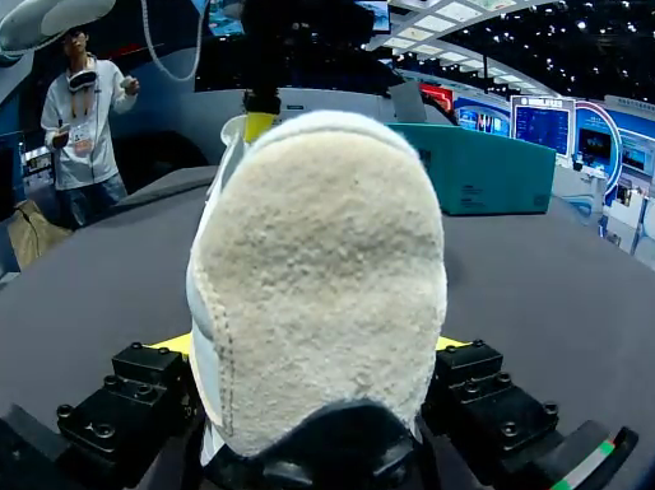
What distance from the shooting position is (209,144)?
2.229 metres

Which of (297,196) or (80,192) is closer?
(297,196)

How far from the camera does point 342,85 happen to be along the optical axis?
233.3 centimetres

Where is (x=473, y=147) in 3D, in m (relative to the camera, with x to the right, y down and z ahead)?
(0.227, -0.147, 0.353)

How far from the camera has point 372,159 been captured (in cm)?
5.2

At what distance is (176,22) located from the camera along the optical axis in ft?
6.147

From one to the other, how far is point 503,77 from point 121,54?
7.695 metres

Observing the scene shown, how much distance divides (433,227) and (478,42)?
6.810 metres

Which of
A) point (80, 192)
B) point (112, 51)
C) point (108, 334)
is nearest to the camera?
point (108, 334)

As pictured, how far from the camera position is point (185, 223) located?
0.339 meters

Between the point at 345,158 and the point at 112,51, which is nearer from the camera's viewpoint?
the point at 345,158

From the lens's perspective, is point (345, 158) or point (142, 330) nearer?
point (345, 158)

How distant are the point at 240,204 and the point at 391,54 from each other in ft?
20.615

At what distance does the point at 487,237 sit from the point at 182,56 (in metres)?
2.908

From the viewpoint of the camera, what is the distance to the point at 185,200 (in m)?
0.451

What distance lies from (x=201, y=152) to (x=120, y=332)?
2515mm

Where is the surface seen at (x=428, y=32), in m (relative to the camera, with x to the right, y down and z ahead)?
(2.272, -4.467, 4.134)

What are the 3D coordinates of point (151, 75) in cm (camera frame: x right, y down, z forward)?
(-172.3, -168.0, 186.1)

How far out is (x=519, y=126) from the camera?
185.24 inches

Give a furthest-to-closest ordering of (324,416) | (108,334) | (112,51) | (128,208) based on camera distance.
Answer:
(112,51), (128,208), (108,334), (324,416)

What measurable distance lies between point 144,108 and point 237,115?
1.003m

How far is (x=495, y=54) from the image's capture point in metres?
4.195

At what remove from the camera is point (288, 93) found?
7.257 feet
